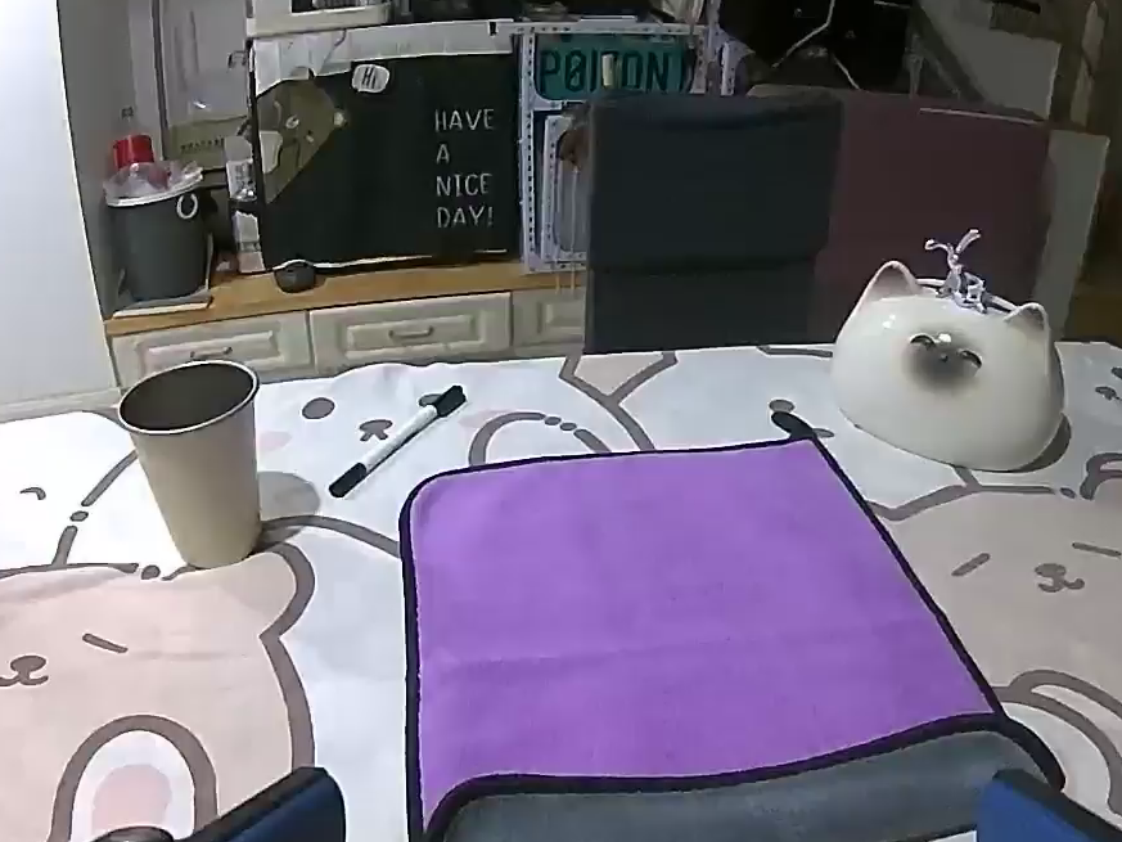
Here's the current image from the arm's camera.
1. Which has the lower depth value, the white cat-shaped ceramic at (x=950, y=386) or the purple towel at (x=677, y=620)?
purple towel
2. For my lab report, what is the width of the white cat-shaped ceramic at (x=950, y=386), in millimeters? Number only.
179
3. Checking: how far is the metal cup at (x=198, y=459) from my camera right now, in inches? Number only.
18.8
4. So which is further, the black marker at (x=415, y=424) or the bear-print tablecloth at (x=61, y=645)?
black marker
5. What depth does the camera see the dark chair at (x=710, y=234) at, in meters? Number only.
1.339
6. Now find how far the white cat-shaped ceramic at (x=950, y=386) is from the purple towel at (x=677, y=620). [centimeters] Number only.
27.0
